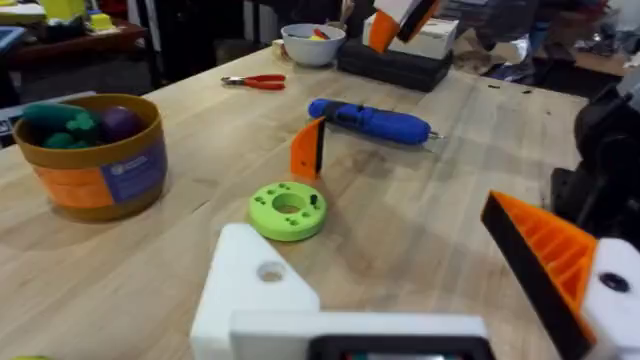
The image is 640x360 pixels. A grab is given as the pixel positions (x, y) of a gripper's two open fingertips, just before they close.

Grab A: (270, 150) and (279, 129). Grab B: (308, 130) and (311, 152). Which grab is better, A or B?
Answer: B

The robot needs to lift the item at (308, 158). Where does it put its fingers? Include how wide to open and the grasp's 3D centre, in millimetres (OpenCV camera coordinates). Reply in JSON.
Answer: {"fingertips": [[289, 132], [326, 148]], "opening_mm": 62, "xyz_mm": [-13, -57, 476]}

